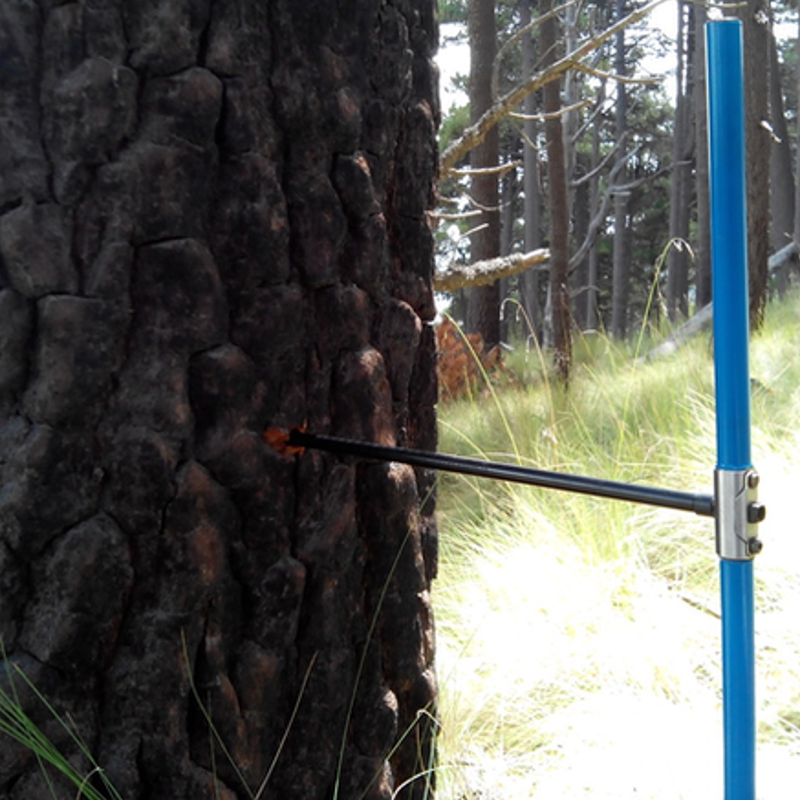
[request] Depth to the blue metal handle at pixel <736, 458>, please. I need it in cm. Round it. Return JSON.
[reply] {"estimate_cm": 66}
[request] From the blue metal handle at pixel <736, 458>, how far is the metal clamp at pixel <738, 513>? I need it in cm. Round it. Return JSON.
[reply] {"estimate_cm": 3}
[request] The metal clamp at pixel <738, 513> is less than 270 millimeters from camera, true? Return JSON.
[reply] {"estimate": false}
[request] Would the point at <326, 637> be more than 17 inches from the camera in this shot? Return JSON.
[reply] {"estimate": true}
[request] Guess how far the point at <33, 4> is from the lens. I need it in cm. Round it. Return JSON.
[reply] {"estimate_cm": 65}
